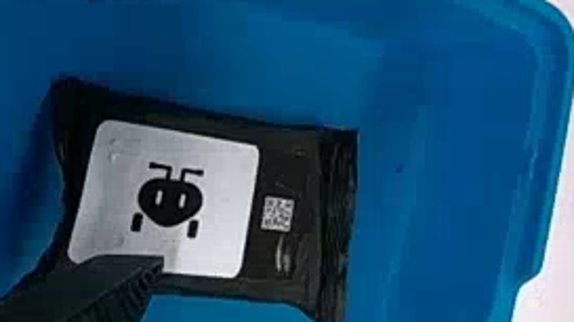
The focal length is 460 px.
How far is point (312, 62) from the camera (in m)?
0.236
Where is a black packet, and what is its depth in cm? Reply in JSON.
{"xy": [295, 268], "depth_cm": 20.5}
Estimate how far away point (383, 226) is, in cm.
25.1
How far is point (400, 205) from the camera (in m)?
0.254
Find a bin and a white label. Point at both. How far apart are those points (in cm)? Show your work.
Bin: at (310, 26), depth ~ 23.4 cm
White label: at (171, 179), depth ~ 18.7 cm
Difference in the image plane ~ 9.1 cm
Depth difference = 23.4 - 18.7 = 4.7 cm
Distance = sqrt(difference in the image plane**2 + depth difference**2) = sqrt(9.1**2 + 4.7**2) = 10.2 cm
